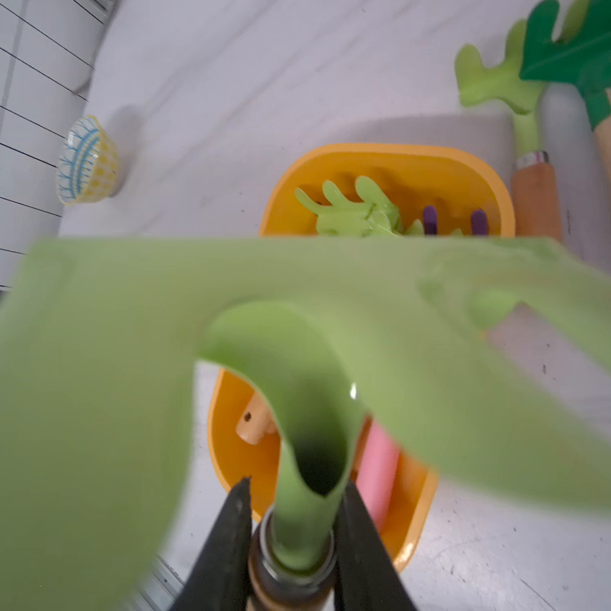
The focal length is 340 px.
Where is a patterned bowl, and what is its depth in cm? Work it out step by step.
Pixel: (87, 160)
Edges: (87, 116), (87, 202)
Span in pixels = 202 - 116 = 86 px
Real span ≈ 12.6 cm
Depth = focal length · real span / span in pixels = 340 · 12.6 / 86 = 49.8 cm
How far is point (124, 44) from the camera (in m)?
0.57
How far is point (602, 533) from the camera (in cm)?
18.5
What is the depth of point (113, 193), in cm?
52.1
